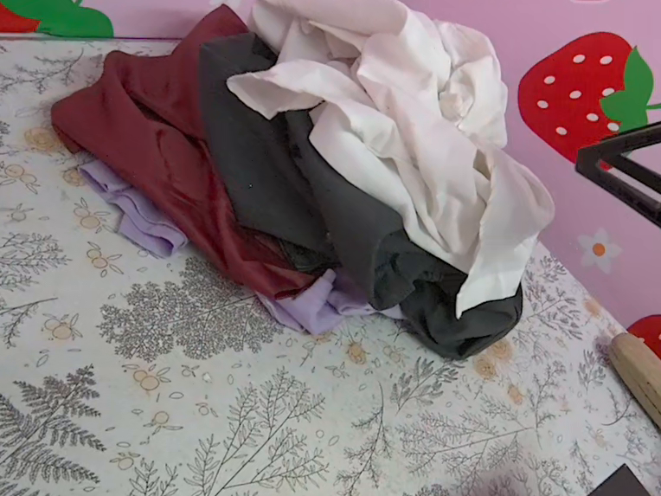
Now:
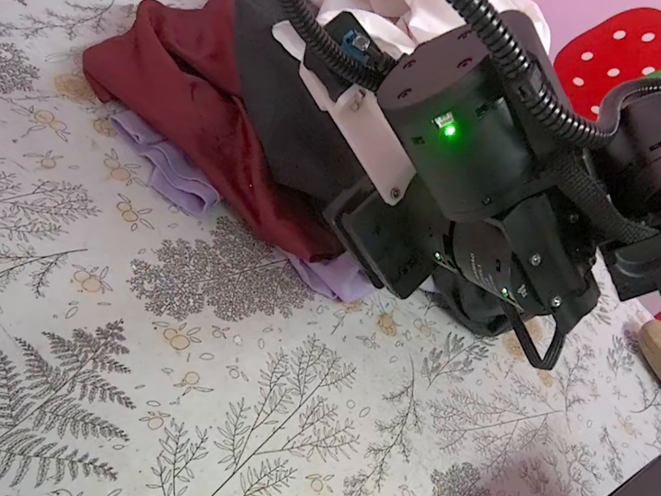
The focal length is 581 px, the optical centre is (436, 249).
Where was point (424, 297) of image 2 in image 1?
[392, 324]
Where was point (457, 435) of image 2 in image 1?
[426, 458]
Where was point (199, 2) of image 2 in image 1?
[167, 48]
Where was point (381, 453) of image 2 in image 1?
[350, 479]
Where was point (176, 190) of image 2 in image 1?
[145, 234]
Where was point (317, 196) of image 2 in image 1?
[281, 235]
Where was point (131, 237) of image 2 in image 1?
[101, 283]
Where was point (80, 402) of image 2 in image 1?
[51, 447]
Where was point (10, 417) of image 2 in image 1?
out of view
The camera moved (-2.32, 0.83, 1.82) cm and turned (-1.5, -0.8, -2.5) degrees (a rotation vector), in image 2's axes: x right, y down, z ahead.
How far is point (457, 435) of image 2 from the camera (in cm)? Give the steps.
Same point in image 1: (426, 458)
Lens distortion: small, but non-square pixels can throw off triangulation
Depth ≈ 44.1 cm
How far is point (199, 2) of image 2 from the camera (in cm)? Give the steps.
Same point in image 1: (167, 48)
Lens distortion: small, but non-square pixels can throw off triangulation
Depth ≈ 59.1 cm
